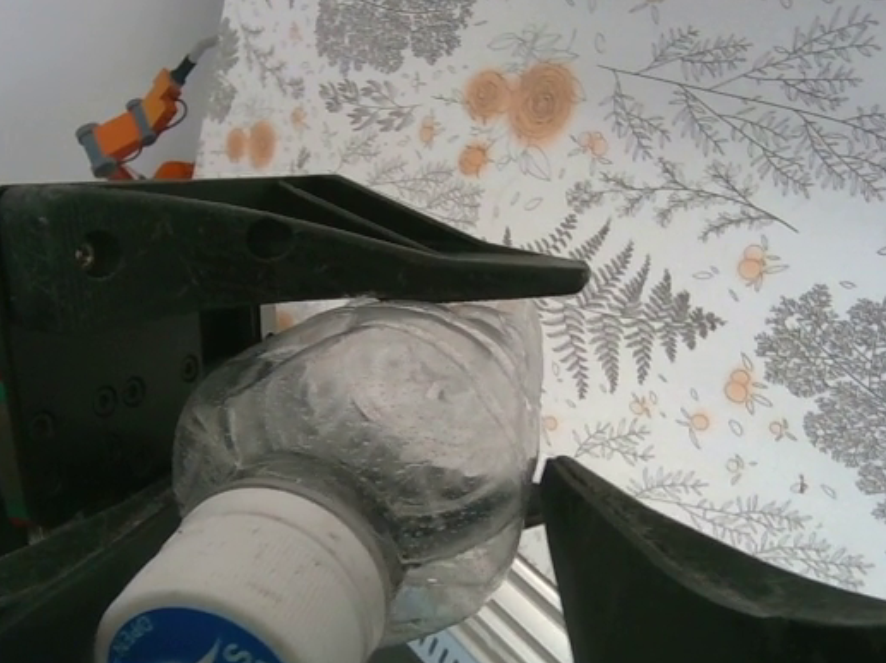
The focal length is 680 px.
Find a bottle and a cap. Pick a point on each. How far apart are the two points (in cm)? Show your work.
Bottle: at (398, 425), depth ≈ 10.8 cm
Cap: at (235, 646), depth ≈ 7.1 cm
Offset across the image ≈ 2.7 cm
Depth offset = 10.8 - 7.1 = 3.7 cm
Distance = √(offset across the image² + depth offset²) = √(2.7² + 3.7²) = 4.6 cm
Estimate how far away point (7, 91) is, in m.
0.587
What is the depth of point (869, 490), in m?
0.295
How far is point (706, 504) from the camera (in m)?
0.347
